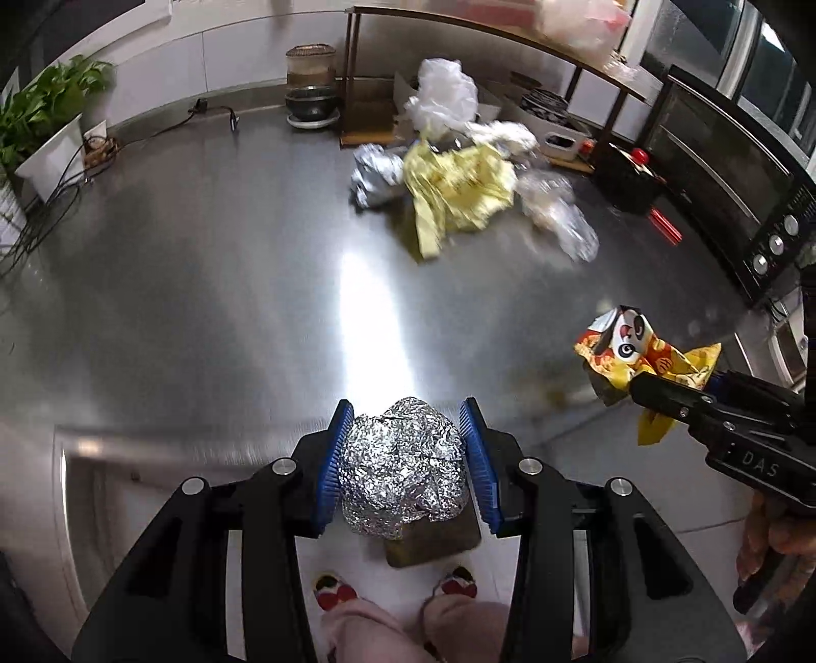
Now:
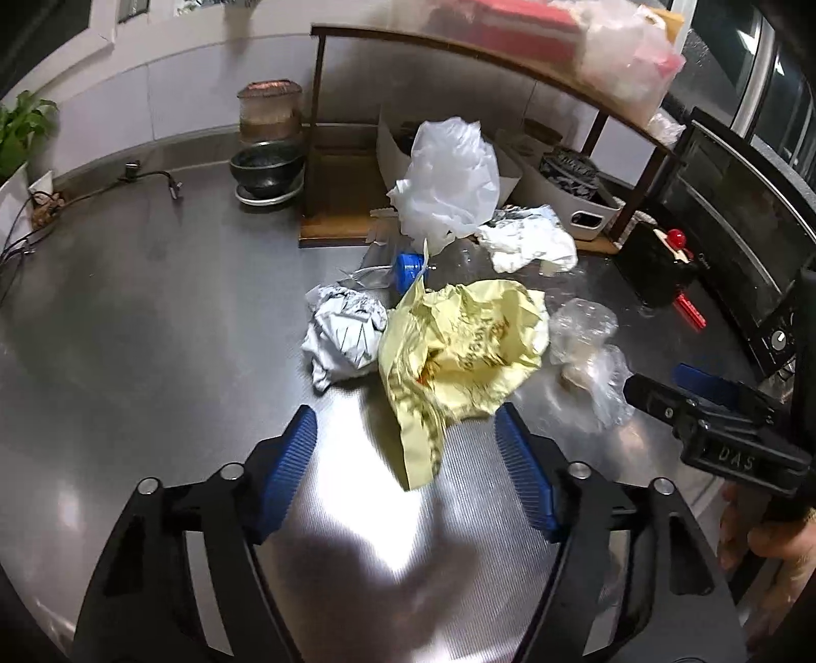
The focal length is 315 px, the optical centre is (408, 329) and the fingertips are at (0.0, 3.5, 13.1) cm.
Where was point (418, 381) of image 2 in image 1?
[426, 184]
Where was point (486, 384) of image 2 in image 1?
[472, 207]
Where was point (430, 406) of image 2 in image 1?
[433, 197]
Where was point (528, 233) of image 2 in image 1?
[497, 127]
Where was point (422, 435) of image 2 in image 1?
[429, 213]
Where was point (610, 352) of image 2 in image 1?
[569, 206]
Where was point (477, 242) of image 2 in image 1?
[465, 135]
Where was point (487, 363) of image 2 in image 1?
[470, 185]
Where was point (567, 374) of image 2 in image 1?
[536, 220]
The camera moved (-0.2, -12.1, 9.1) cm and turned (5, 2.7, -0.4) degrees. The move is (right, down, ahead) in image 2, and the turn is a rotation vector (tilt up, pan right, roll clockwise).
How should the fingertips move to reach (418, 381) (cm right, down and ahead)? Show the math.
In image 1: (426, 184)
Lens distortion: too large to triangulate
Depth by eye ≈ 18.0 cm
Right of the camera = (x - centre x) × depth / focal length = (418 - 408) × 18.0 / 315 = 0.6 cm
Down from the camera = (y - centre y) × depth / focal length = (381 - 329) × 18.0 / 315 = 3.0 cm
From the fingertips = (right, down, depth) - fingertips = (0.6, 3.0, 18.0) - (0.0, 3.5, 13.1) = (0.6, -0.5, 4.9) cm
Is that point where the fingertips would close? no
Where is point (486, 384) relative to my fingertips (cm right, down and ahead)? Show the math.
In image 1: (472, 207)
Lens distortion: too large to triangulate
Depth by eye ≈ 19.0 cm
Right of the camera = (x - centre x) × depth / focal length = (486 - 408) × 19.0 / 315 = 4.7 cm
Down from the camera = (y - centre y) × depth / focal length = (384 - 329) × 19.0 / 315 = 3.3 cm
From the fingertips = (right, down, depth) - fingertips = (4.7, 3.3, 19.0) - (0.0, 3.5, 13.1) = (4.7, -0.2, 5.9) cm
Is that point where the fingertips would close? no
